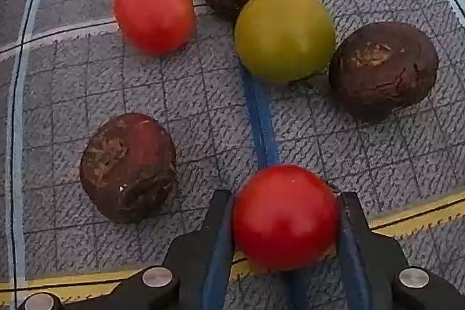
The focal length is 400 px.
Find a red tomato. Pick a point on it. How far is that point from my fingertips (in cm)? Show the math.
Where the fingertips would meet: at (281, 202), depth ≈ 13.1 cm
Red tomato: at (285, 218), depth ≈ 10.3 cm
Ahead = object depth - fingertip depth = 10.3 - 13.1 = -2.8 cm
Right of the fingertips ≈ 0.1 cm
Down from the fingertips ≈ -0.3 cm
Distance = √(ahead² + right² + down²) = √((-2.8)² + 0.1² + (-0.3)²) = 2.8 cm
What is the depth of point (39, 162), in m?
0.131
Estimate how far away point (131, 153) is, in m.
0.110
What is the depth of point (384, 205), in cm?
13.1
